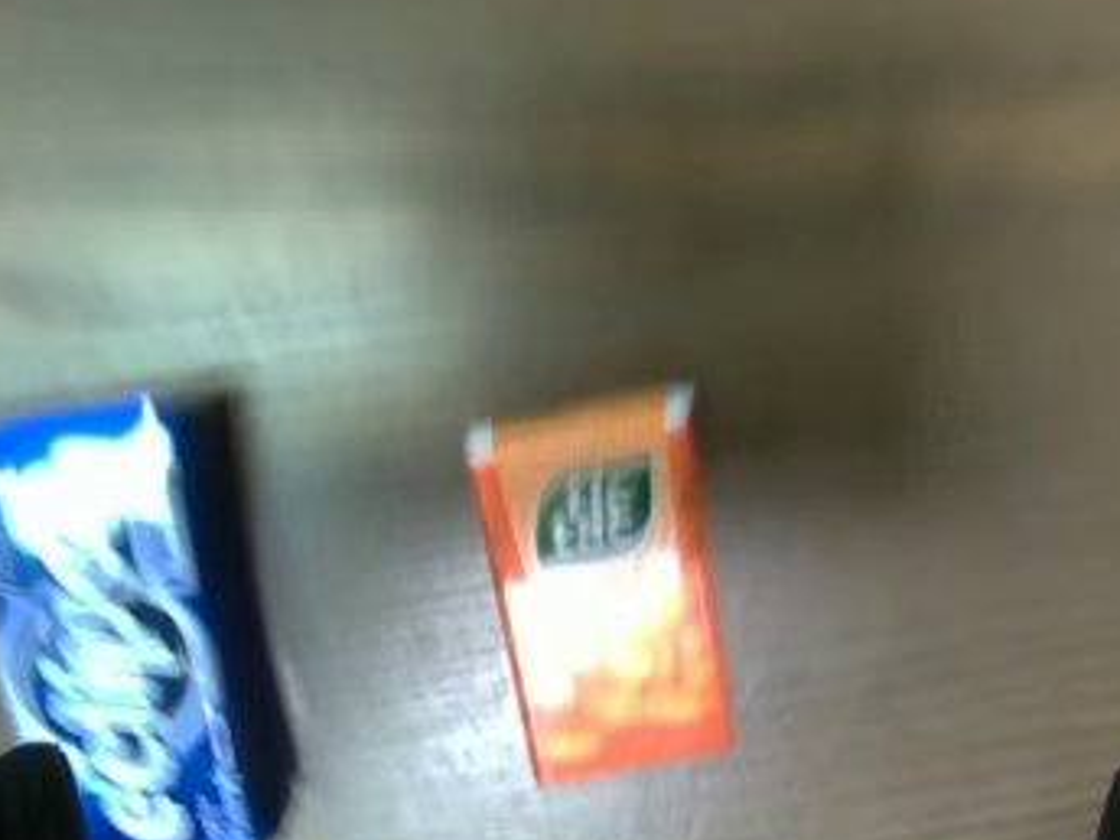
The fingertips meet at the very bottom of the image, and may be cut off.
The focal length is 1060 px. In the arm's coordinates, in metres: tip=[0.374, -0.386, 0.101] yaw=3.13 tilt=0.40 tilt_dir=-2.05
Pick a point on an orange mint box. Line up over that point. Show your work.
Orange mint box: pixel (584, 473)
Spot straight below the gripper: (504, 583)
Error right in the image ≈ 0.014 m
Error up in the image ≈ 0.019 m
Image right, in the arm's axes = (cos(yaw), sin(yaw)) = (cos(3.13), sin(3.13)) = (-1.000, 0.012)
Image up, in the arm's axes = (-sin(yaw), cos(yaw)) = (-0.012, -1.000)
Move = error right · image right + error up · image up = 0.014 · (-1.000, 0.012) + 0.019 · (-0.012, -1.000) = (-0.014, -0.019) m
Goal = tip + move = (0.374, -0.386) + (-0.014, -0.019) = (0.360, -0.405) m
Length of the move = √((-0.014)² + (-0.019)²) = 0.024 m
Lined up already (within 0.02 m)? 0.024 ≥ 0.02, so no
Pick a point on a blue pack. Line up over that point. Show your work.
Blue pack: pixel (92, 490)
Spot straight below the gripper: (504, 583)
Error right in the image ≈ -0.069 m
Error up in the image ≈ 0.017 m
Image right, in the arm's axes = (cos(yaw), sin(yaw)) = (cos(3.13), sin(3.13)) = (-1.000, 0.012)
Image up, in the arm's axes = (-sin(yaw), cos(yaw)) = (-0.012, -1.000)
Move = error right · image right + error up · image up = -0.069 · (-1.000, 0.012) + 0.017 · (-0.012, -1.000) = (0.069, -0.018) m
Goal = tip + move = (0.374, -0.386) + (0.069, -0.018) = (0.443, -0.404) m
Length of the move = √(0.069² + (-0.018)²) = 0.071 m
Lined up already (within 0.02 m)? 0.071 ≥ 0.02, so no
